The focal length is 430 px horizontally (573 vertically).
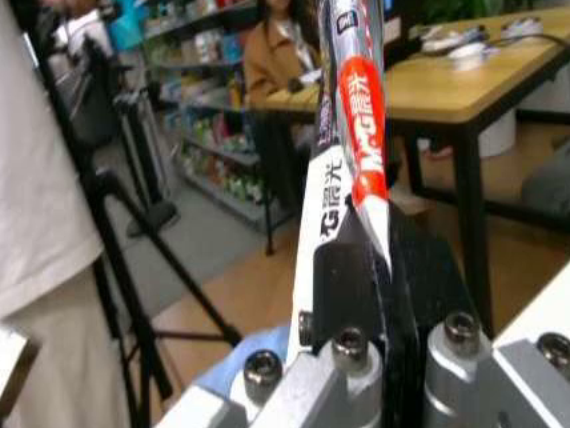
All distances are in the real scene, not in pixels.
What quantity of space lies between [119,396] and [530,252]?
164.3 cm

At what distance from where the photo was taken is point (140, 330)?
3.231 ft

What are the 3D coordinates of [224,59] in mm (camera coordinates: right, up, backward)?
(-368, 719, -2729)

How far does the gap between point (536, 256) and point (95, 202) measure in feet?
5.461

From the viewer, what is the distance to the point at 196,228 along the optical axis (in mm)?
3189

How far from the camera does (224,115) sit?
3.085 meters

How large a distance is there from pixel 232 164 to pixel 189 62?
68.0cm

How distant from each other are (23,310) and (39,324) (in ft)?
0.097

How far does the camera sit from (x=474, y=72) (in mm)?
1161

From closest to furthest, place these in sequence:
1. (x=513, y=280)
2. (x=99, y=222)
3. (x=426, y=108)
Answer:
(x=99, y=222) → (x=426, y=108) → (x=513, y=280)

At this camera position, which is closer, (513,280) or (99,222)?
(99,222)

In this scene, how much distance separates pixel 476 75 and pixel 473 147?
0.723ft

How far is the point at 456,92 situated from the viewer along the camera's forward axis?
42.36 inches

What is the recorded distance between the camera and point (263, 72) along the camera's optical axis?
6.866 feet

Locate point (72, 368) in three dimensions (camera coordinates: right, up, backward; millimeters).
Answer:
(-356, -195, -757)

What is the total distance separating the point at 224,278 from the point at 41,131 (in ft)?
5.777

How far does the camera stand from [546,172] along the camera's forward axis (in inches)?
74.95

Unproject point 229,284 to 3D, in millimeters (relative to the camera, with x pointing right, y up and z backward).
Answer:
(-295, -287, -2392)

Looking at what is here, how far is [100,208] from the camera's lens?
34.86 inches

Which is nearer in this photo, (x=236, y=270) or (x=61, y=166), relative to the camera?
(x=61, y=166)

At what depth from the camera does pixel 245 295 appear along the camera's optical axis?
225.0 cm

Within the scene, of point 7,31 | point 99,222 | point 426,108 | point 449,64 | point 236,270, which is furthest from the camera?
point 236,270

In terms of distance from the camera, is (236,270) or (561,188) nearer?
(561,188)
